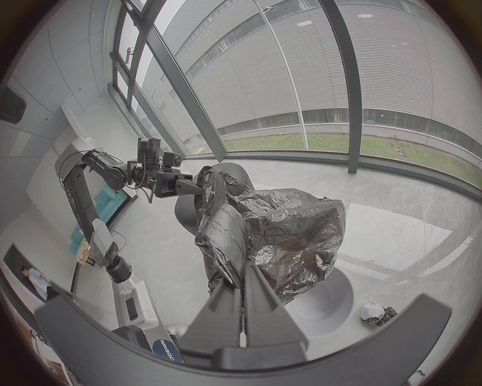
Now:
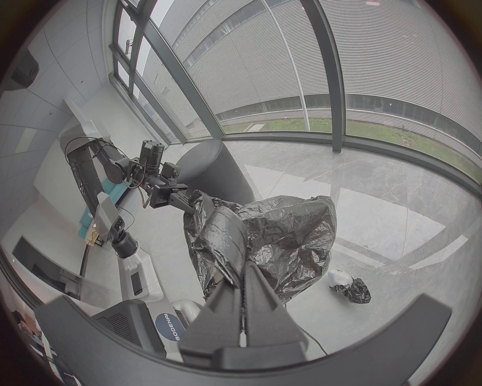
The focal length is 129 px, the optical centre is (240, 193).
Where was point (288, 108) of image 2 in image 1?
[282, 124]
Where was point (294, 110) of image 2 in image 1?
[288, 126]
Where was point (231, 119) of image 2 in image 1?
[228, 134]
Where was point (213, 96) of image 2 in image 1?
[210, 112]
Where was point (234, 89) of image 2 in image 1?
[232, 105]
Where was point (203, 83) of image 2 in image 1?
[201, 99]
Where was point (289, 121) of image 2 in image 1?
[287, 136]
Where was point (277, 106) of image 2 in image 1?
[274, 122]
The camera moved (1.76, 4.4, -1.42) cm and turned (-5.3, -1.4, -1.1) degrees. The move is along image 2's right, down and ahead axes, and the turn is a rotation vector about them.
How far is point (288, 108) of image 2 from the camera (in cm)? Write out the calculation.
Match in image 1: (282, 124)
Lens distortion: too large to triangulate
Estimated depth ≈ 86.0 cm
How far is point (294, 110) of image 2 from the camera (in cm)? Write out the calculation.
Match in image 1: (288, 126)
Lens distortion: too large to triangulate
Estimated depth ≈ 84.2 cm
